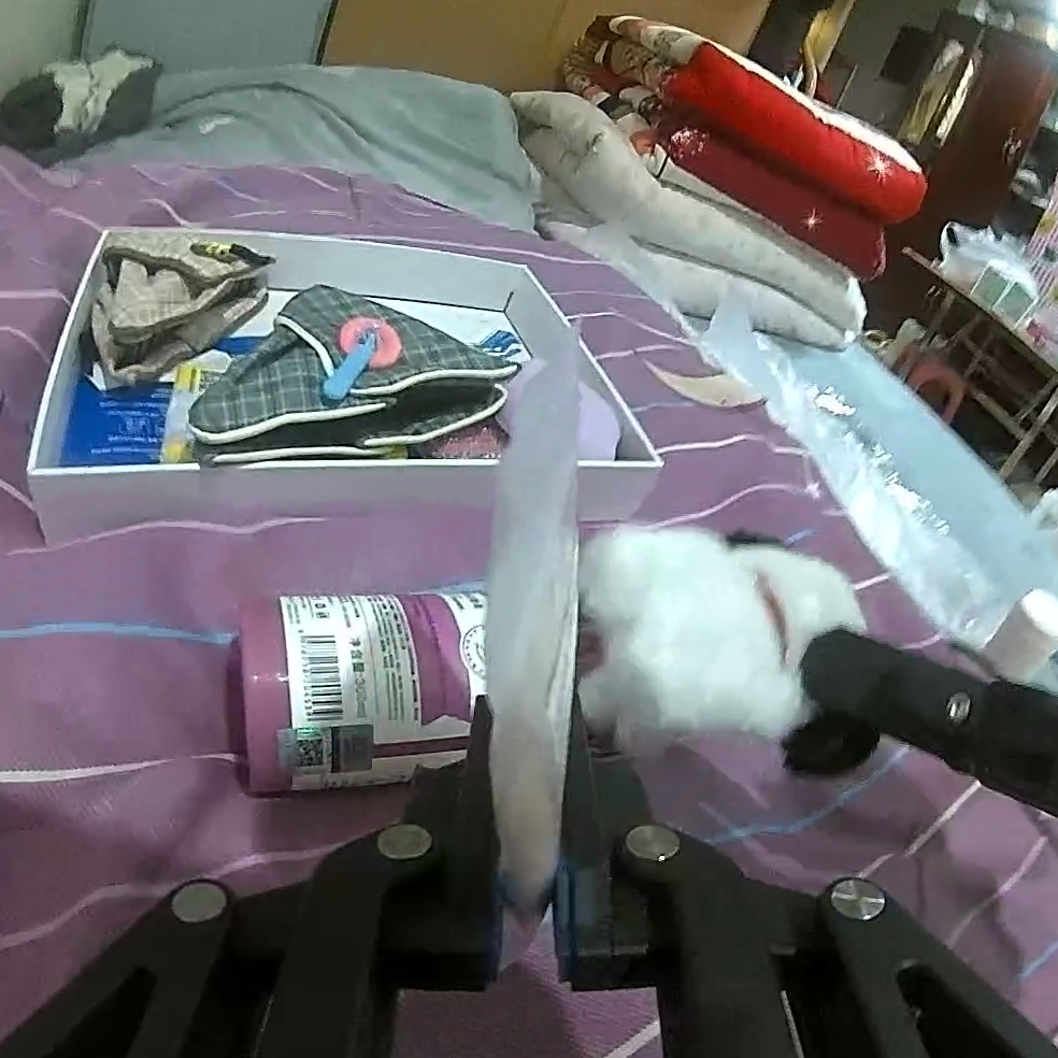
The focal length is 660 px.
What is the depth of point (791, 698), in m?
0.148
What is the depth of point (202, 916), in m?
0.064
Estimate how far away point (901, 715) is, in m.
0.121
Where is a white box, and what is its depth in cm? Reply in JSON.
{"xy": [75, 501], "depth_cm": 19.1}
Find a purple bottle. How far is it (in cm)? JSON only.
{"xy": [344, 690], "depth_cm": 15.8}
